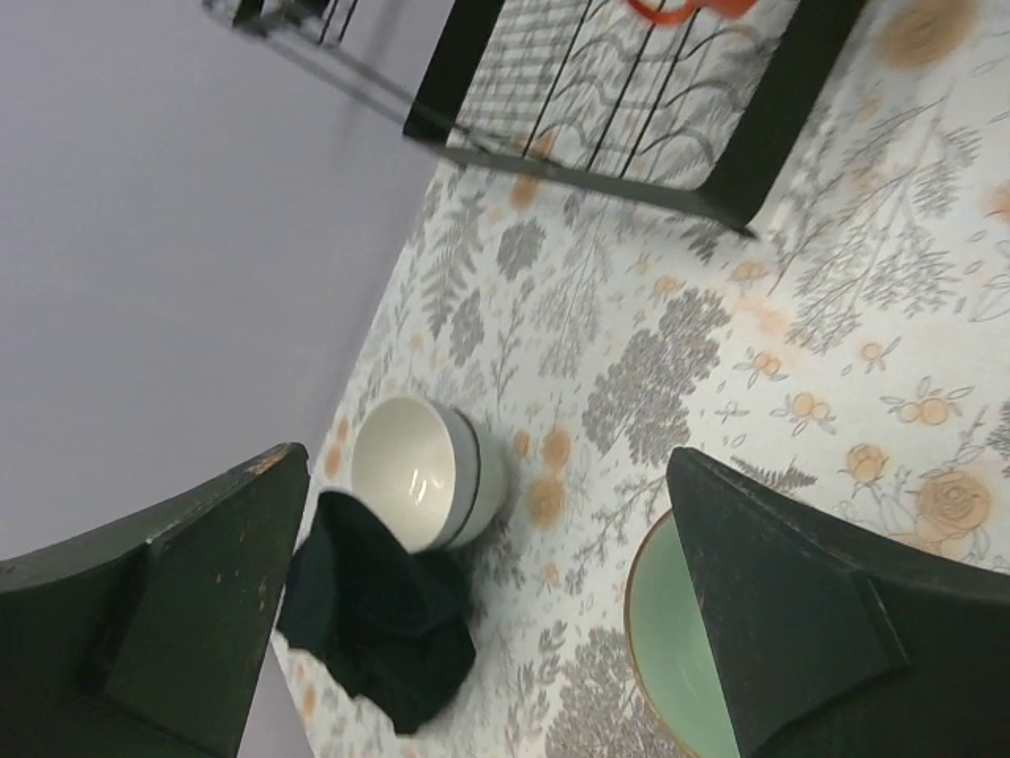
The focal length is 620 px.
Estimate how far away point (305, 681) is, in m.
0.671
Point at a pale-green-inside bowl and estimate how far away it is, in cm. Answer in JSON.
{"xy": [665, 627], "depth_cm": 29.6}
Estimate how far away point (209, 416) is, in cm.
69.1
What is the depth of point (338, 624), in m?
0.401
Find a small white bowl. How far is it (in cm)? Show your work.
Pixel: (426, 469)
Opposite edges: (370, 414), (484, 528)
Span in the image = sqrt((484 - 370)**2 + (528 - 414)**2) = 161 px
Physical span ~ 12.7 cm
Depth = focal length * physical span / span in the image = 620 * 12.7 / 161 = 48.9 cm
